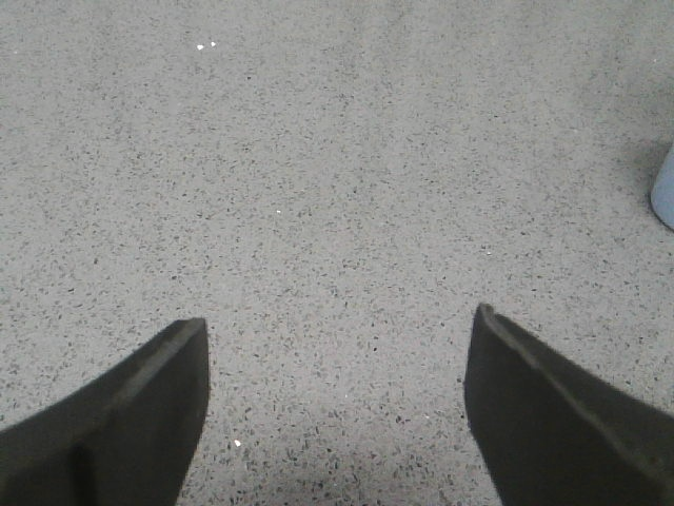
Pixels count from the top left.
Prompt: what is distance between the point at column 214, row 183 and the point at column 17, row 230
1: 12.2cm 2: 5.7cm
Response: 1

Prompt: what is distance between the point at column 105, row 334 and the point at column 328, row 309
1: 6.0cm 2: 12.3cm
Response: 2

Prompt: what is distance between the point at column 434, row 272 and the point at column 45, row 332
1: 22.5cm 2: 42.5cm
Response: 1

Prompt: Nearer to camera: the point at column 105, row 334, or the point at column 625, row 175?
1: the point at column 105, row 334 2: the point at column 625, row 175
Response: 1

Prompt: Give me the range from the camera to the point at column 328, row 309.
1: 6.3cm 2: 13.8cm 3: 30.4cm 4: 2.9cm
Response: 3

